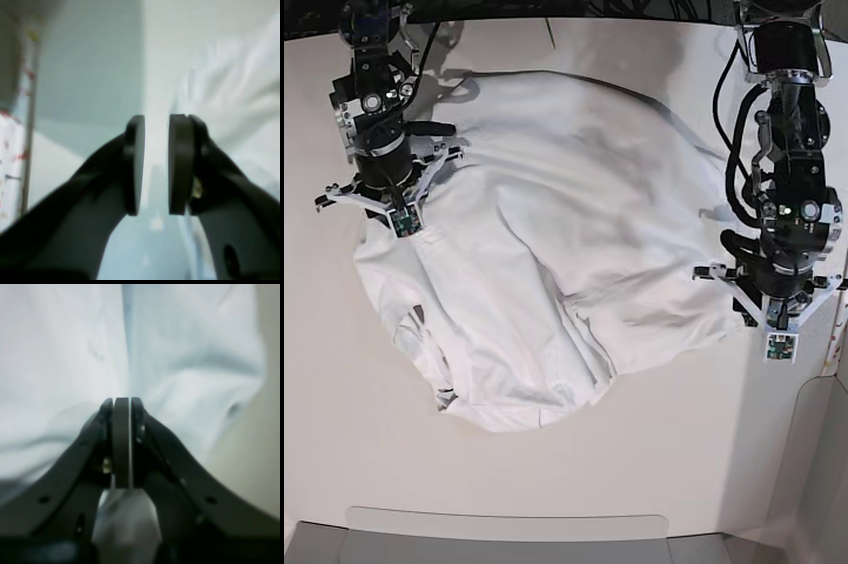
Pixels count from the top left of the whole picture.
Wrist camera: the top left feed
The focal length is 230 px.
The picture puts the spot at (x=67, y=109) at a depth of 260 mm.
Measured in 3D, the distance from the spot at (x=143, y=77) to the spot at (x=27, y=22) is 172 mm.
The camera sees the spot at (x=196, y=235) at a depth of 196 mm.
